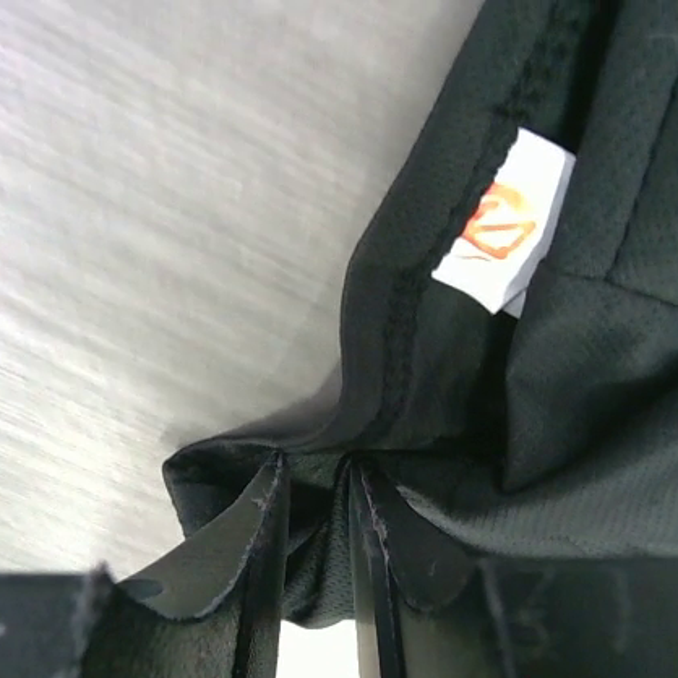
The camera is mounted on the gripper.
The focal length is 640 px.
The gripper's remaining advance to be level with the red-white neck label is 11 millimeters.
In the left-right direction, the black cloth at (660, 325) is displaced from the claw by 62 millimeters to the right.
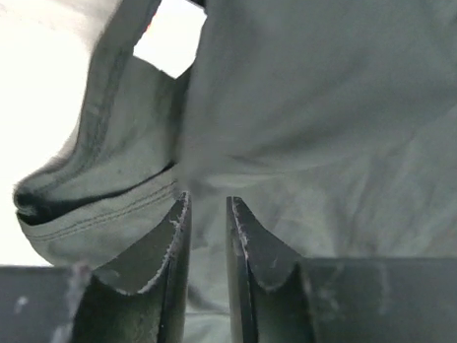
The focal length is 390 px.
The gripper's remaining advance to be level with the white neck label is 55 millimeters.
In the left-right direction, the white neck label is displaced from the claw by 15 millimeters to the left.
